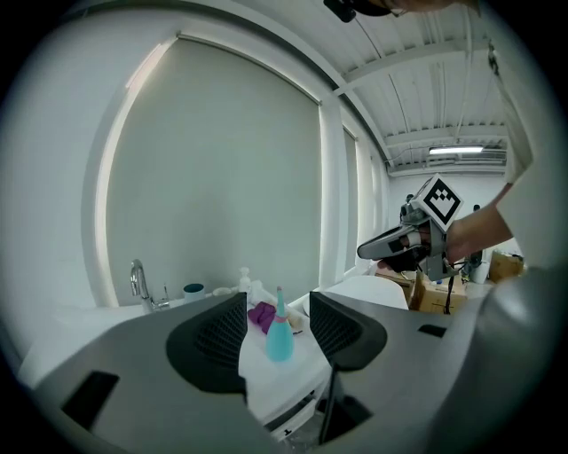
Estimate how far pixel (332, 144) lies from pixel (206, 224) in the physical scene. 127.3 centimeters
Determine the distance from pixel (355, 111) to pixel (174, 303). 265.5 centimeters
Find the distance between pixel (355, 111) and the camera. 141.2 centimeters
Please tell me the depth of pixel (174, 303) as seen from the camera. 42.5 centimeters
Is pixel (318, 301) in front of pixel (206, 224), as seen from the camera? Yes
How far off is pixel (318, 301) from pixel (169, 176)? 73.9 centimeters
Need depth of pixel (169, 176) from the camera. 48.7 centimeters
